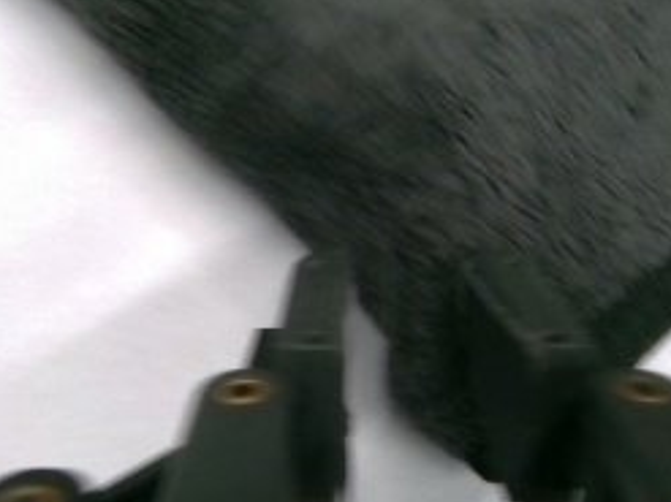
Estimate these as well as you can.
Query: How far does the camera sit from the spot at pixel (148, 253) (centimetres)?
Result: 13.6 cm.
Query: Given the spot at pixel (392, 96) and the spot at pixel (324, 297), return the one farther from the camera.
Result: The spot at pixel (392, 96).
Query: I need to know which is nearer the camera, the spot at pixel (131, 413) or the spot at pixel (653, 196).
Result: The spot at pixel (131, 413).
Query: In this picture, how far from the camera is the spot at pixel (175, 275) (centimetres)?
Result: 13.6 cm.
